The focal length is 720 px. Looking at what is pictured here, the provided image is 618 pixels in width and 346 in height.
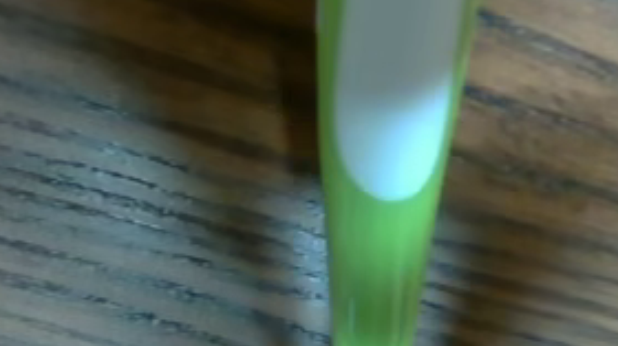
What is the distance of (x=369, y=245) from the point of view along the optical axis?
6.3cm

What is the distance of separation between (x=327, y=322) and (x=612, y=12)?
42mm

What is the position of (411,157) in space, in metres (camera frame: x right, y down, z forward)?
(0.008, -0.001, 0.057)

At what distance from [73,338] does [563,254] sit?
2.10 inches

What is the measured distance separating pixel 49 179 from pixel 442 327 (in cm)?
4.2

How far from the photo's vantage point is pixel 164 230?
0.070 m

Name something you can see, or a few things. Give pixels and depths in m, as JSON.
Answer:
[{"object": "toothbrush", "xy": [376, 168], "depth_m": 0.058}]

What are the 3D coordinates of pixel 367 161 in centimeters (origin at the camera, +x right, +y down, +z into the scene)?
(0.5, -0.1, 5.8)

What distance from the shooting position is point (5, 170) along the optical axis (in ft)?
0.220

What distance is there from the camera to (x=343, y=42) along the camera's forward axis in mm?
53

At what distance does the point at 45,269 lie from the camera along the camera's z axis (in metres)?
0.074

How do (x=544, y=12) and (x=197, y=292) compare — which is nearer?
(x=544, y=12)

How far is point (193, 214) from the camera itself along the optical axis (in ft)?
0.225

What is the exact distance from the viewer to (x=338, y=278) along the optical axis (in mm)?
67

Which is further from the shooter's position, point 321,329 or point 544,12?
point 321,329

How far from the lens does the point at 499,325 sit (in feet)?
0.243
